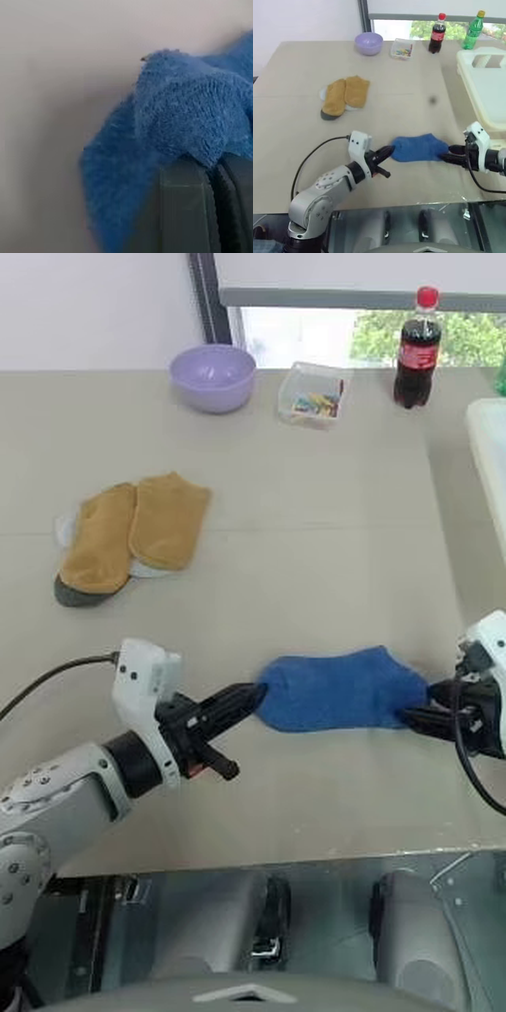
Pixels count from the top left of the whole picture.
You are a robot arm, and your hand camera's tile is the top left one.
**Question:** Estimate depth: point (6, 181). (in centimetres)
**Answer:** About 12.0 cm

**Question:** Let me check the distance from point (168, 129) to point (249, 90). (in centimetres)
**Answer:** About 2.4 cm

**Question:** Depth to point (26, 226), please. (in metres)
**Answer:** About 0.115 m

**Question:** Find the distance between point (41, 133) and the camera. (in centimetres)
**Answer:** About 13.3 cm

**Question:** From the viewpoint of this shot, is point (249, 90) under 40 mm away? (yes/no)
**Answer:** No

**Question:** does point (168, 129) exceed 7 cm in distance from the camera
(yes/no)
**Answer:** Yes

